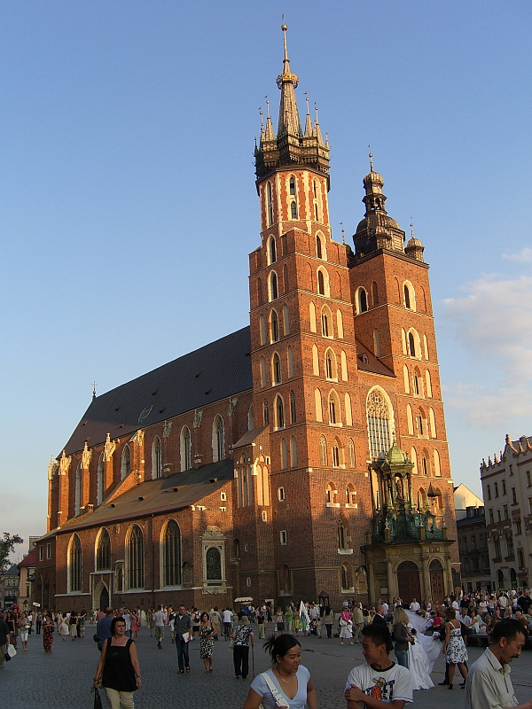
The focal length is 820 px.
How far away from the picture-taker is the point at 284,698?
5695 mm

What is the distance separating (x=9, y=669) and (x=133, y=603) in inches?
1059

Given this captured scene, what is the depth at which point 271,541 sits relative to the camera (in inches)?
1615

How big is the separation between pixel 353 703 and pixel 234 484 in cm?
3742

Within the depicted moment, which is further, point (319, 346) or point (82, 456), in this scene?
point (82, 456)

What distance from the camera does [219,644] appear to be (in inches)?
1092

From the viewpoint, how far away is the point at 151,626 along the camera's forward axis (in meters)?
35.2

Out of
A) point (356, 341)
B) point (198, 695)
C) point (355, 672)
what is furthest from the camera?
point (356, 341)

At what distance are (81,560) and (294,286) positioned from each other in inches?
925

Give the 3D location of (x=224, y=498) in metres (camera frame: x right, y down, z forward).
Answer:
(-2.15, 7.51, 42.53)

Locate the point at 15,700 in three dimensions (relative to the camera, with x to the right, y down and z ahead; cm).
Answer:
(-427, 590, 1389)

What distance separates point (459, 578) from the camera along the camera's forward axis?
43125 mm

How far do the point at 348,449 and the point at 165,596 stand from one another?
40.7 feet

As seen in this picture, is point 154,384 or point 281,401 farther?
point 154,384

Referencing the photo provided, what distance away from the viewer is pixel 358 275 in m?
49.8

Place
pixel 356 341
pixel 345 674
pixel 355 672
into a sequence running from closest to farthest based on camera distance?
pixel 355 672 < pixel 345 674 < pixel 356 341

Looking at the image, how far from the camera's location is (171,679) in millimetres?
16969

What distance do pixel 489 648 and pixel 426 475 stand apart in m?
41.4

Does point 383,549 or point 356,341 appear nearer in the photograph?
point 383,549

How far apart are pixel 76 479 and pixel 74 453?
2.12 metres

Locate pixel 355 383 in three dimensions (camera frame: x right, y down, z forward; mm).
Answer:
(4756, 1538, 43531)

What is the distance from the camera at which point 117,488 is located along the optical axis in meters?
55.1

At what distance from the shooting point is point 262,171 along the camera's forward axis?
48219 millimetres
